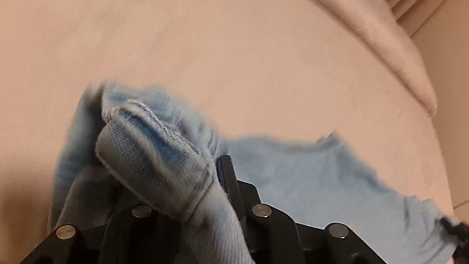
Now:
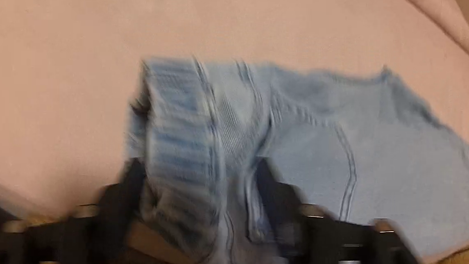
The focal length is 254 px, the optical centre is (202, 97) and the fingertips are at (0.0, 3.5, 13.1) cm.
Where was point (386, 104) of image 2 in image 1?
[329, 169]
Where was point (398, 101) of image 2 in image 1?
[343, 166]
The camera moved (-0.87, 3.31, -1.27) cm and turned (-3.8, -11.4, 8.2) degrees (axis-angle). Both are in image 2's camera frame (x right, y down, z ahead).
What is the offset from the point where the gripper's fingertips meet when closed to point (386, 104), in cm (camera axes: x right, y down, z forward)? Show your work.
In image 1: (329, 169)
Lens distortion: too large to triangulate
Depth ≈ 24.2 cm
Right of the camera ≈ 21.7 cm
Down from the camera ≈ 0.8 cm
Offset = (right, down, depth) - fingertips = (21.7, 0.8, 24.2) - (0.0, 3.5, 13.1) = (21.7, -2.7, 11.1) cm
Is that point where the fingertips would close? no
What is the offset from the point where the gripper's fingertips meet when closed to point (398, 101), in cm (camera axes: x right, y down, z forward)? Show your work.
In image 1: (343, 166)
Lens distortion: too large to triangulate
Depth ≈ 24.1 cm
Right of the camera ≈ 23.9 cm
Down from the camera ≈ 0.4 cm
Offset = (right, down, depth) - fingertips = (23.9, 0.4, 24.1) - (0.0, 3.5, 13.1) = (23.9, -3.1, 11.0) cm
Is that point where the fingertips would close? no
